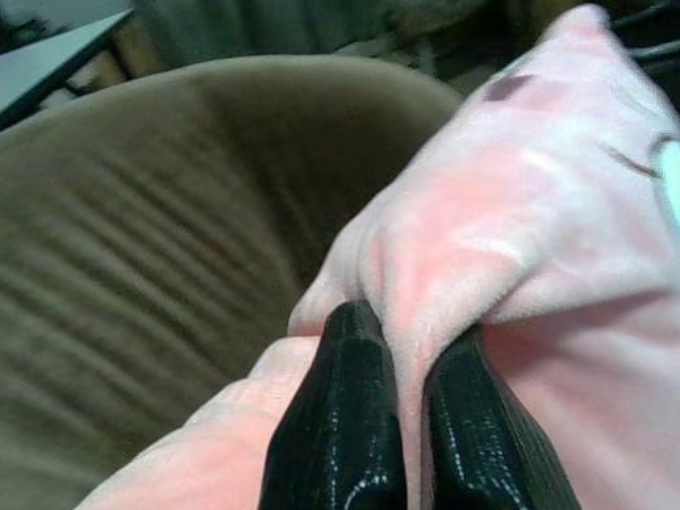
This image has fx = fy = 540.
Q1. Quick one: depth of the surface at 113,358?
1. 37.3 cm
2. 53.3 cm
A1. 2. 53.3 cm

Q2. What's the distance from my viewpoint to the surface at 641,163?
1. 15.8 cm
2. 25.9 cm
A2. 1. 15.8 cm

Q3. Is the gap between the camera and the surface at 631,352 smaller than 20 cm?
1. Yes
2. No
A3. 1. Yes

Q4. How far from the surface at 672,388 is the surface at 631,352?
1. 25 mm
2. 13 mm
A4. 2. 13 mm

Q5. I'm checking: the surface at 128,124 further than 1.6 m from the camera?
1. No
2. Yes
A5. 1. No

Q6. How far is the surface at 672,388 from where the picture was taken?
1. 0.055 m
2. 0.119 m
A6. 2. 0.119 m

